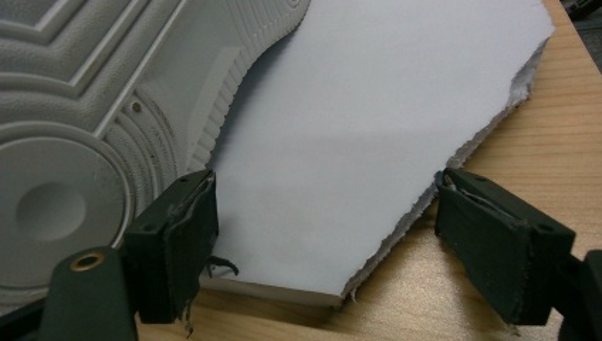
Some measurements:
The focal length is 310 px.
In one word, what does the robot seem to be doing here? Grasping
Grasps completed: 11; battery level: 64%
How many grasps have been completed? 11 grasps have been completed.
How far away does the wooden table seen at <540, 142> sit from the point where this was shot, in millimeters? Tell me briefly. About 113 millimetres from the camera.
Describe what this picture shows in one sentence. Two dark gripper fingers are positioned around a white board with a rough torn edge, next to a grey patterned shoe sole on a wooden surface.
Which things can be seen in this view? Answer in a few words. Grey shoe sole, white board, dark gripper fingers, wooden surface
